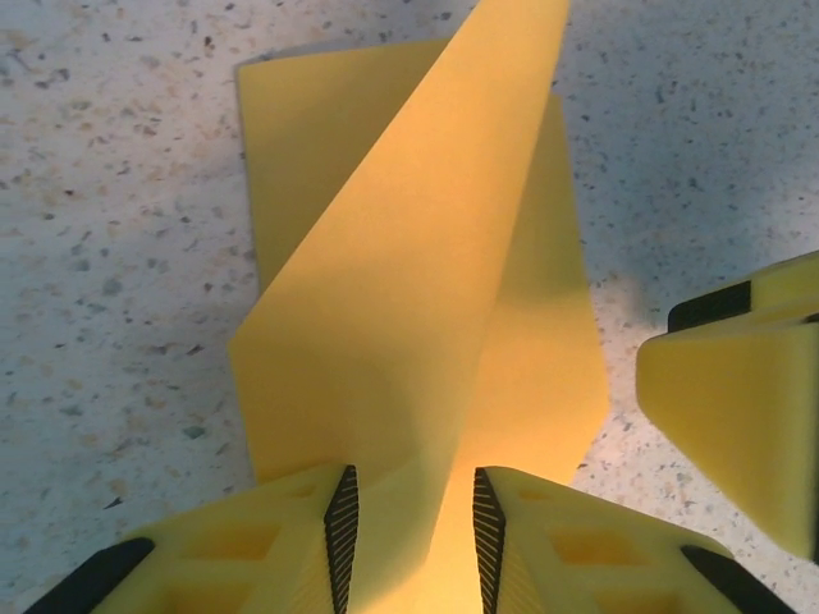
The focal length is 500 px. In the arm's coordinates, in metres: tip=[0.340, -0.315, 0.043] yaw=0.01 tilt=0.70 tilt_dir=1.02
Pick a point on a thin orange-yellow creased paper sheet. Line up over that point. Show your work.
Thin orange-yellow creased paper sheet: pixel (416, 346)
Where the gripper would land: (388, 472)
Offset right in the image ≈ 0.004 m
Offset up in the image ≈ 0.027 m
Image right, in the arm's axes = (cos(yaw), sin(yaw)) = (cos(0.01), sin(0.01)) = (1.000, 0.010)
Image up, in the arm's axes = (-sin(yaw), cos(yaw)) = (-0.010, 1.000)
Move = offset right * image right + offset up * image up = 0.004 * (1.000, 0.010) + 0.027 * (-0.010, 1.000) = (0.004, 0.027) m
Target = tip + move = (0.340, -0.315) + (0.004, 0.027) = (0.344, -0.288) m
Length of the move = sqrt(0.004^2 + 0.027^2) = 0.027 m
Lined up before the move (within 0.02 m)? 0.027 >= 0.02, so no
